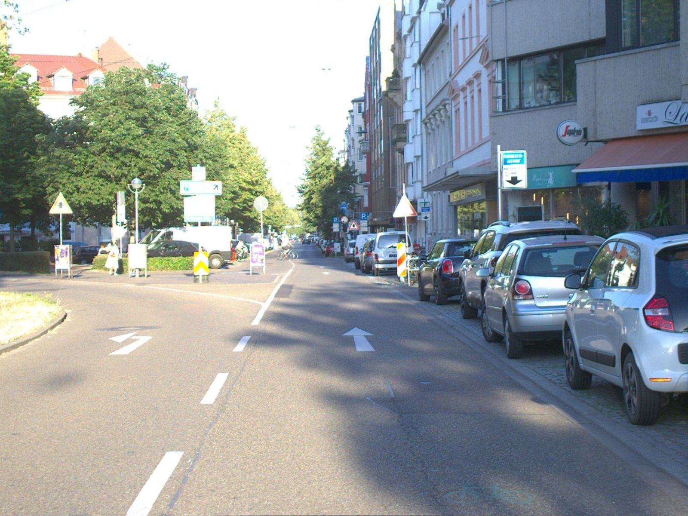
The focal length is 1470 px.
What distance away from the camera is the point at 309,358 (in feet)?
62.2

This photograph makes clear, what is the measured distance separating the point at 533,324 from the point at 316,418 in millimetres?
5454

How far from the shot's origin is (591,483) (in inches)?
375

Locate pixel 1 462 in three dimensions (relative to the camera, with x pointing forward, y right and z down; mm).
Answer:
(10269, -2388, 1421)

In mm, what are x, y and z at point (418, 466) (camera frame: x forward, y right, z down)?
(10134, 512, 1421)

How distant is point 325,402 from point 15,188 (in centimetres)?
6666

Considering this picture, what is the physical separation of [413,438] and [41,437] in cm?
294

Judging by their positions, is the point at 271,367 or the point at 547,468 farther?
the point at 271,367

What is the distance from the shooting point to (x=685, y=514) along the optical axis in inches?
332

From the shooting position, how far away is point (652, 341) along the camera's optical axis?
38.1 ft

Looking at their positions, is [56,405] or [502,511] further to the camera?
[56,405]

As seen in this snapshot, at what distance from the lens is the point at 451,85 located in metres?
79.2

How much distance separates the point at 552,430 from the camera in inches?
477

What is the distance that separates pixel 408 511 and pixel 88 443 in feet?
11.7

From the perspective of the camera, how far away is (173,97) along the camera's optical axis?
7921 cm

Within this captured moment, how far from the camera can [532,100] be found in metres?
52.0

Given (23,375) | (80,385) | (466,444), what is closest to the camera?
(466,444)

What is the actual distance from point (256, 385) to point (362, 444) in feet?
15.4

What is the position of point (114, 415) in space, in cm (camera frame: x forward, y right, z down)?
(1307, -204, 139)

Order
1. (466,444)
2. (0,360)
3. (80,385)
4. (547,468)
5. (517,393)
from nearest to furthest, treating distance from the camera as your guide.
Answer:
(547,468)
(466,444)
(517,393)
(80,385)
(0,360)

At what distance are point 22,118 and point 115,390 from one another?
65.9m

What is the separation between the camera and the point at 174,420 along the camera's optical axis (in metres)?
12.7

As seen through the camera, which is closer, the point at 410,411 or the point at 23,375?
the point at 410,411
